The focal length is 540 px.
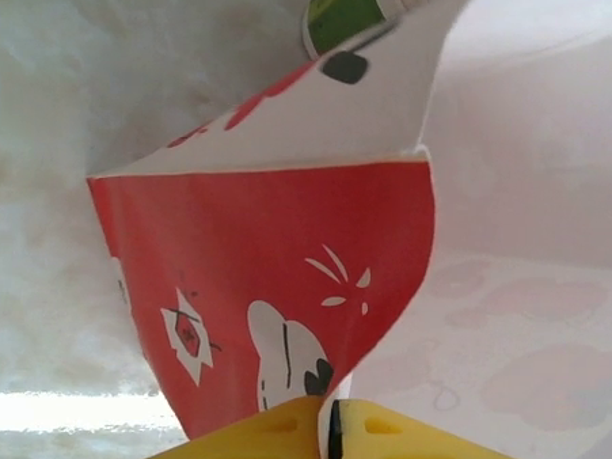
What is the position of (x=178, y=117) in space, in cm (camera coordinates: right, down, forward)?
(-7.2, -6.3, 30.5)

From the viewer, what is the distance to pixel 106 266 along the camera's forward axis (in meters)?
0.295

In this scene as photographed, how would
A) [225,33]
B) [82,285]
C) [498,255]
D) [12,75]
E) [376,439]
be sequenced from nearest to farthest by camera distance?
[376,439] < [498,255] < [12,75] < [82,285] < [225,33]

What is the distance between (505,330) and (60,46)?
253 mm

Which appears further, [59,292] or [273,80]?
[273,80]

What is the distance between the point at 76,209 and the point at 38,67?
0.242 ft

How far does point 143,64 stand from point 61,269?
0.389 ft

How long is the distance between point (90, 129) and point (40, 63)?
3.9 centimetres

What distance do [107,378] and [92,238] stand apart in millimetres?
79

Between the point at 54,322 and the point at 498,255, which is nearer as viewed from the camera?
the point at 498,255

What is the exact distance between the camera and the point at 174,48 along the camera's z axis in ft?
0.988

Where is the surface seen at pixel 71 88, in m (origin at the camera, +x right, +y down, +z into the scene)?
(-0.121, -0.073, 0.280)

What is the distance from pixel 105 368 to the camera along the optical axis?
0.985ft

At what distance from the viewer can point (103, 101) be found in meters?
0.287

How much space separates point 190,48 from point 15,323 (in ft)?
0.573

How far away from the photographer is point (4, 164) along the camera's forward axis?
27.0cm

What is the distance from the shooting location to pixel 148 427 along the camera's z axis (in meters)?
0.314

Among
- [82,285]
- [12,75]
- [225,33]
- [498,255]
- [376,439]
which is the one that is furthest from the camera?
[225,33]

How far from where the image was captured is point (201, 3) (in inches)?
12.01

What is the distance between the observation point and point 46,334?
0.285 metres

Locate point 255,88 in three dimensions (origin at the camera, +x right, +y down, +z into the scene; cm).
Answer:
(-3.0, -8.5, 32.4)

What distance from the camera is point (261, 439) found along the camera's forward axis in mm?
75
